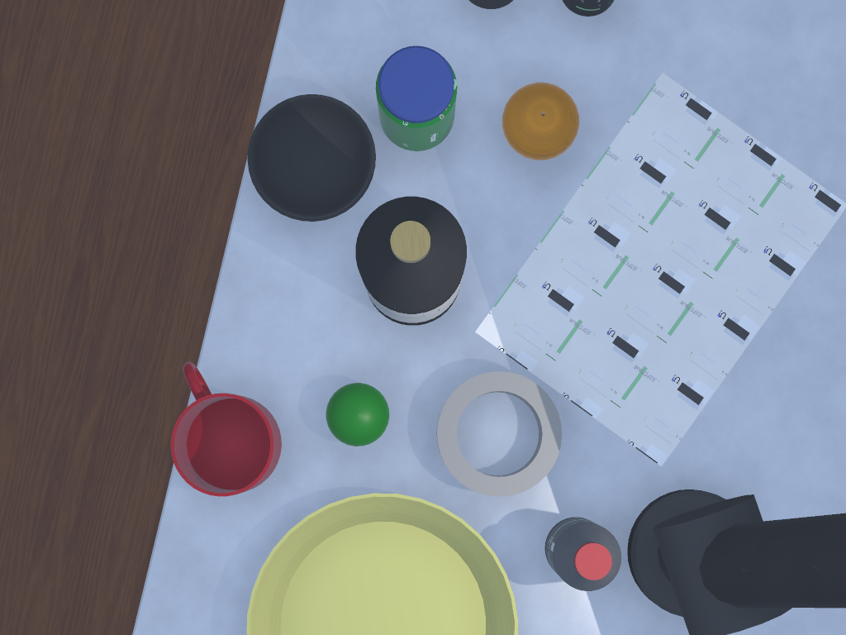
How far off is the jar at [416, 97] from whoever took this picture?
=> 148 centimetres
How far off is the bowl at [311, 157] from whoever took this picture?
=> 162 centimetres
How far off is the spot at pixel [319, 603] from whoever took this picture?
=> 159 centimetres
